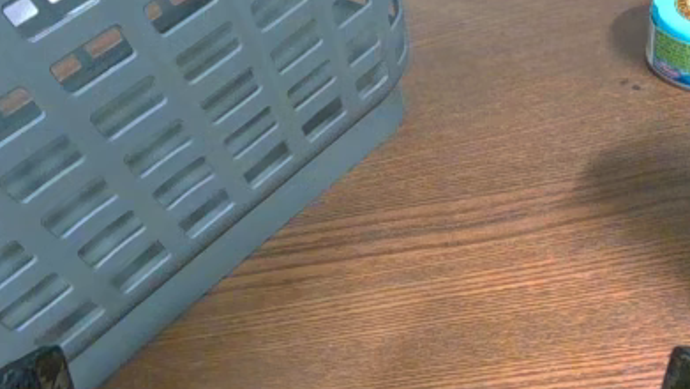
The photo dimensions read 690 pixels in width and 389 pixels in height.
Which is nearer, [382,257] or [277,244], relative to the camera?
[382,257]

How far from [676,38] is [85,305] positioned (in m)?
0.308

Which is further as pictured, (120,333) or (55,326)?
(120,333)

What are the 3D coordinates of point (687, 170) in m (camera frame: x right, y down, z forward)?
(0.161, -0.011, 0.260)

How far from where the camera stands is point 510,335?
237 mm

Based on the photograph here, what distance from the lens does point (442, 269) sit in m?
0.269

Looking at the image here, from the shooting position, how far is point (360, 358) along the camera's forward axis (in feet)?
0.829

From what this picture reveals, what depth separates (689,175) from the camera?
0.259 m

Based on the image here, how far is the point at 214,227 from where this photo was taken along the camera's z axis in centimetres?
27.6

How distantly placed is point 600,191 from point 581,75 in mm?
90

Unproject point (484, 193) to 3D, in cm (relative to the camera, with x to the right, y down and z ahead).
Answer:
(7.1, -0.1, 29.0)

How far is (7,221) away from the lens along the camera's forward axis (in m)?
0.203

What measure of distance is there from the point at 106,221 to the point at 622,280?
21.3 cm

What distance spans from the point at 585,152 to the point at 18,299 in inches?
10.35

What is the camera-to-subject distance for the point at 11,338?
0.754 ft

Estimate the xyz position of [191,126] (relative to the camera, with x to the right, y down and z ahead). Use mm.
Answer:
(-62, -28, 236)

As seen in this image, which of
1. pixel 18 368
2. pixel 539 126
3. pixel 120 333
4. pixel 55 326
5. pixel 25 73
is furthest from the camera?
pixel 539 126

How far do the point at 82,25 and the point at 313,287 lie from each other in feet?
0.521

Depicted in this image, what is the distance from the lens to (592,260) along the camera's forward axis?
24.7 centimetres

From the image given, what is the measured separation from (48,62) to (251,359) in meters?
0.155

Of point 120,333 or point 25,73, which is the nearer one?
point 25,73

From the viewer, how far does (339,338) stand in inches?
10.32

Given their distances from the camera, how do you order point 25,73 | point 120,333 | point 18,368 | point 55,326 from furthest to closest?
point 120,333, point 55,326, point 25,73, point 18,368
